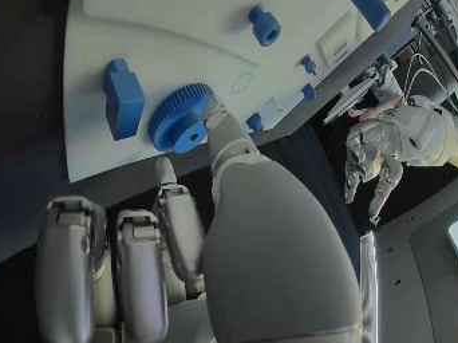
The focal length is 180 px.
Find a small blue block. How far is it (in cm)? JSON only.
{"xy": [122, 95], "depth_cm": 6.5}
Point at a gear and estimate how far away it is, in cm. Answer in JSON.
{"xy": [180, 117], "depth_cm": 12.7}
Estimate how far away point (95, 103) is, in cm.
8.4
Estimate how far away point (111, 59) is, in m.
0.07
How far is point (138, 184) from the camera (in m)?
0.24
